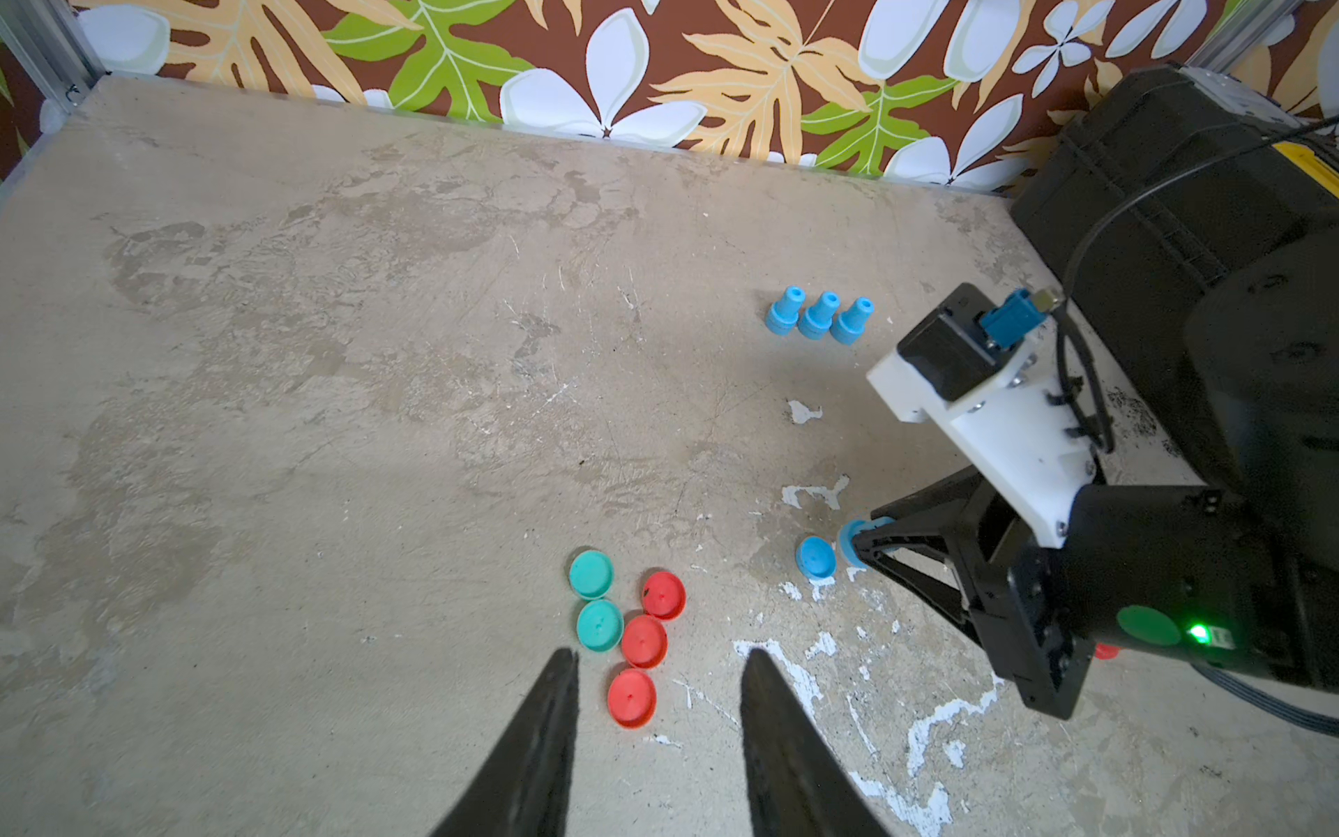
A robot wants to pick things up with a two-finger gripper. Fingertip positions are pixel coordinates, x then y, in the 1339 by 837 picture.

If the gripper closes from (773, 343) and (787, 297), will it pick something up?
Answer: Yes

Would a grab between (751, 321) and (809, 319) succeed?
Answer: No

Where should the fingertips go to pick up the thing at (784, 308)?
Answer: [[764, 294], [798, 349]]

